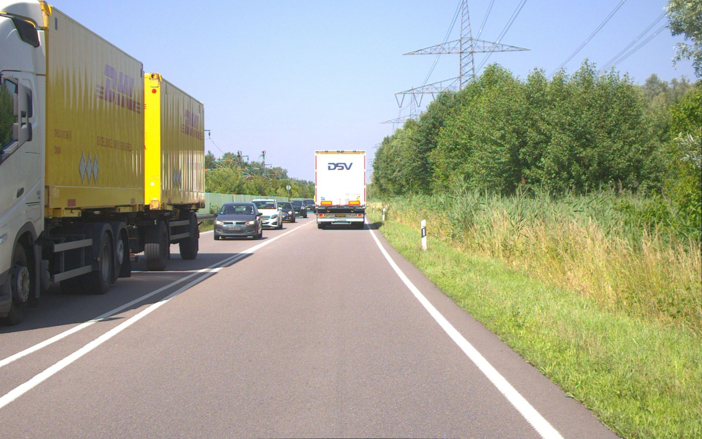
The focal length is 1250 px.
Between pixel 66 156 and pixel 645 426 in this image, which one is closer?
pixel 645 426

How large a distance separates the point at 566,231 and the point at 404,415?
46.1ft

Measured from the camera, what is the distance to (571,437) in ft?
26.6

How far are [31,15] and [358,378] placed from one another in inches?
312

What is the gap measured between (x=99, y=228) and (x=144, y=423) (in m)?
12.3

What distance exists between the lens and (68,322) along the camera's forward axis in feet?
51.0

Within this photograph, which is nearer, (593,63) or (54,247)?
(54,247)

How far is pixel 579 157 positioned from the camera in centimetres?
4536

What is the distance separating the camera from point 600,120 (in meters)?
45.0

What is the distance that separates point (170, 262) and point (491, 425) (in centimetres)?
1910

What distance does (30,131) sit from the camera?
14.8 m

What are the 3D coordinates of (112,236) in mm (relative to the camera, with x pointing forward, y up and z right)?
(20317, -342, -3831)

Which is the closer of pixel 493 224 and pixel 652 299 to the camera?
pixel 652 299

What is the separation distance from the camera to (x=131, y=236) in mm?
21152

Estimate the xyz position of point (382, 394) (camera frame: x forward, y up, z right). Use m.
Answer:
(9.78, -1.39, 0.27)

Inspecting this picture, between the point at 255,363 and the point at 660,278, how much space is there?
19.1 ft

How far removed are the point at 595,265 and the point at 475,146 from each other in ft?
123

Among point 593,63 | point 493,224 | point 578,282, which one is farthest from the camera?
point 593,63

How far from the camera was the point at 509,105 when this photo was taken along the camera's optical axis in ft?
161

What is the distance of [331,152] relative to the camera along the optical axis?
62254 mm

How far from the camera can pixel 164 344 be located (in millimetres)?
13154

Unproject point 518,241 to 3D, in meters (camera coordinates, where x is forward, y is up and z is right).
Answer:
(29.28, -0.61, 3.96)

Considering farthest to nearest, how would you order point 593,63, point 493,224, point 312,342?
1. point 593,63
2. point 493,224
3. point 312,342
